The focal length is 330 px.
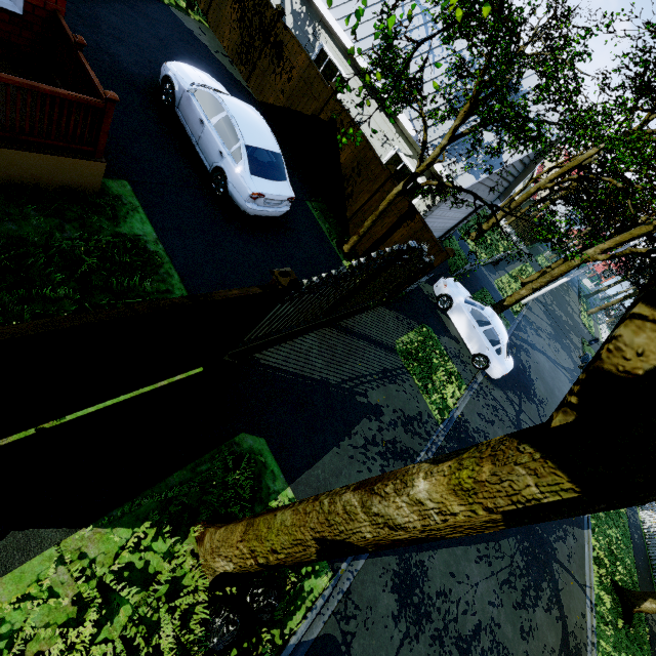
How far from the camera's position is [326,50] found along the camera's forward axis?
1199 cm

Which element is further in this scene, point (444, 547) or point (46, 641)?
point (444, 547)

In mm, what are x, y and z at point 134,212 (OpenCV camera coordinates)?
(-3629, -2166, 6160)

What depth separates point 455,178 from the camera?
933cm

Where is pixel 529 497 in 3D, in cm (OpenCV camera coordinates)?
(100, 84, 163)

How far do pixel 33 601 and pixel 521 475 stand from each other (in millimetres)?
4645

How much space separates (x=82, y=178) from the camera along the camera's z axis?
17.6 feet

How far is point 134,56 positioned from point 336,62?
6780mm

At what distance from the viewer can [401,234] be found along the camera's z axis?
1002 centimetres

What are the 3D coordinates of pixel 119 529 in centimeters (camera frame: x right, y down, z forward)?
(-250, 241, 392)

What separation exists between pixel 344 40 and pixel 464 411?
13.1 metres

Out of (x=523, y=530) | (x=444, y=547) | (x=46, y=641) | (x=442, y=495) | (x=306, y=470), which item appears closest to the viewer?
(x=442, y=495)

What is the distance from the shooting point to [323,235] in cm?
1026

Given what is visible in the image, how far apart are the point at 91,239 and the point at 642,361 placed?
6752 millimetres

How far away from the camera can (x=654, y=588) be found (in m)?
13.4

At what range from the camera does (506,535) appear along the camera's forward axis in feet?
29.5

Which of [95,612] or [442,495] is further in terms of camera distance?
[95,612]

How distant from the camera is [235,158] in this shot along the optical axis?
736cm

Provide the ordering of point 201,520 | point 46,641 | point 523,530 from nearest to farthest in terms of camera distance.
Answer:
point 46,641
point 201,520
point 523,530

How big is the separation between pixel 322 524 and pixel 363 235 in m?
8.66

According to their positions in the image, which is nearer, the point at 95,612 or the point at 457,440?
the point at 95,612

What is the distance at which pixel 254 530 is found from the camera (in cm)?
348

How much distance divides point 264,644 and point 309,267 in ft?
24.4
